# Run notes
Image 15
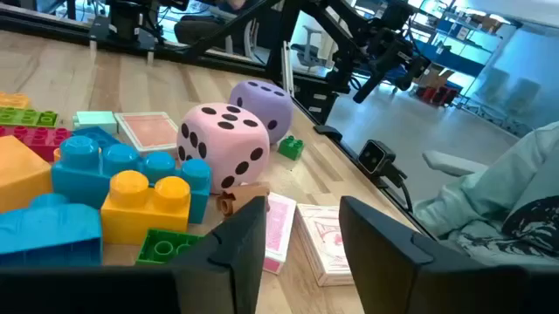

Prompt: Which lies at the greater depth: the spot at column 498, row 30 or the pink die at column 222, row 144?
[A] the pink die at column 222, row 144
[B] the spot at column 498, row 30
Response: [B]

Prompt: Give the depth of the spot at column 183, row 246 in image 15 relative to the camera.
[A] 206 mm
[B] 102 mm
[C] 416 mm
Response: [A]

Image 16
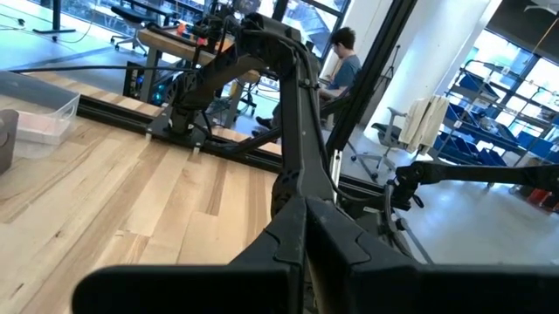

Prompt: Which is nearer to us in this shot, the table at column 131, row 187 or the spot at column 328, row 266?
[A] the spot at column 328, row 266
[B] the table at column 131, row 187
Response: [A]

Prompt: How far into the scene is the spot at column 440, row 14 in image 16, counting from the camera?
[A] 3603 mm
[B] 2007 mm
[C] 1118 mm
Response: [A]

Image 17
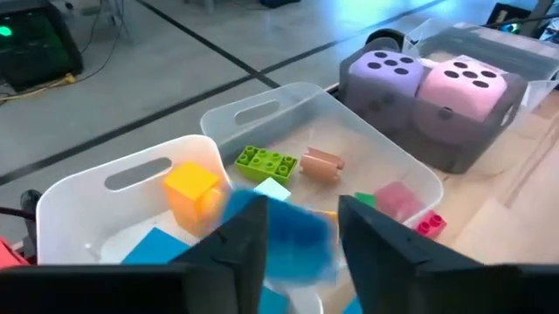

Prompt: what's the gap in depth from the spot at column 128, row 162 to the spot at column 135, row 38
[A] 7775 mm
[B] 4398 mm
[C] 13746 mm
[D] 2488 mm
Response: [D]

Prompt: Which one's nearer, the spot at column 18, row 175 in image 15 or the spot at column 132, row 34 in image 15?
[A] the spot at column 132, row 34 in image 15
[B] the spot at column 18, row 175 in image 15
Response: [B]

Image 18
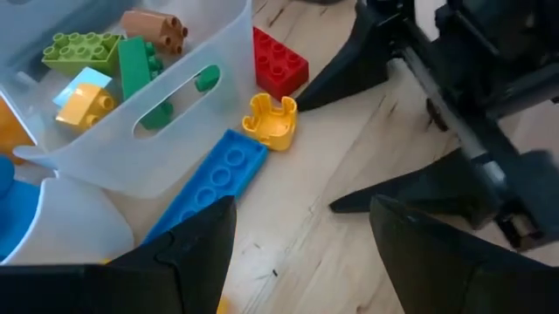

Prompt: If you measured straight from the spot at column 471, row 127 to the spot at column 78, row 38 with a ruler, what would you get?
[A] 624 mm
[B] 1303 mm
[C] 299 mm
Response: [C]

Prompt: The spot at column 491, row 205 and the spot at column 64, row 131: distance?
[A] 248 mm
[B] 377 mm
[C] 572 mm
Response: [A]

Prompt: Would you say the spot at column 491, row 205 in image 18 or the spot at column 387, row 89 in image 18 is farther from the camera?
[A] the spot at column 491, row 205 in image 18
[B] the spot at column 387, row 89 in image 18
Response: [B]

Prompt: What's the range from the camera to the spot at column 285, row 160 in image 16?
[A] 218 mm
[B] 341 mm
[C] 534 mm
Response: [B]

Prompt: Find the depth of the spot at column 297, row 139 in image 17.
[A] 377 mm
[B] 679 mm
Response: [A]

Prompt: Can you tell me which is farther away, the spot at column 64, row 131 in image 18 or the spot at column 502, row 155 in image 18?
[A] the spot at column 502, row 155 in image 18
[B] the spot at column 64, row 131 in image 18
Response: [B]

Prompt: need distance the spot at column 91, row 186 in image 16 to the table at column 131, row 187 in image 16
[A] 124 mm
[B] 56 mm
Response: [B]

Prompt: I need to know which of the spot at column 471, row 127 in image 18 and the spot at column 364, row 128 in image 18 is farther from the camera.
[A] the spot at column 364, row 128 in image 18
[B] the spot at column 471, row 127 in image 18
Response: [A]

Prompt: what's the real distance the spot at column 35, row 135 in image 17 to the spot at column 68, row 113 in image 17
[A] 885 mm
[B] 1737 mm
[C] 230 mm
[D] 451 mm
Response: [C]

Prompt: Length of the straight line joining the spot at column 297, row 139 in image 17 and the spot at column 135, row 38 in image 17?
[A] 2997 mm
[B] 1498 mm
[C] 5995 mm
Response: [A]

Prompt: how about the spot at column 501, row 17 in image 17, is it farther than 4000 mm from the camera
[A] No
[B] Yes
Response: [A]

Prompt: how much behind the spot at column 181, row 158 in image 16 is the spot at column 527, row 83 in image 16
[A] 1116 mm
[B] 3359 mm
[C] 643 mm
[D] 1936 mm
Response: [B]

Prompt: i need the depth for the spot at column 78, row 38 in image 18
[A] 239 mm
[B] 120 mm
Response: [A]

